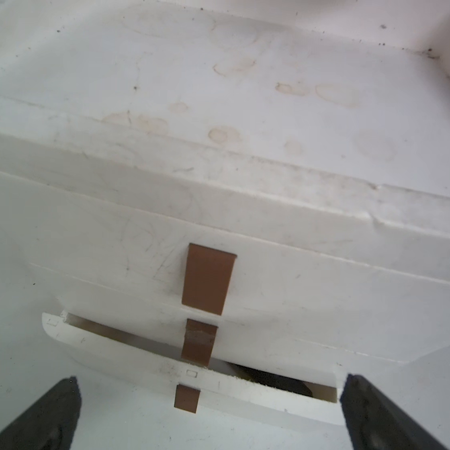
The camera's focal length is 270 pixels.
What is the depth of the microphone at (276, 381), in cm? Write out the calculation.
Real size: about 5.6 cm
Opposite edges: (241, 372), (311, 390)
Size in pixels = sqrt((311 - 241)^2 + (390 - 372)^2) = 72 px
Depth = focal length * real size / size in pixels = 270 * 5.6 / 72 = 21.0 cm
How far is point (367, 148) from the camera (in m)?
0.117
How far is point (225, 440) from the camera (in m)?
0.251
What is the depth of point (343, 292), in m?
0.113
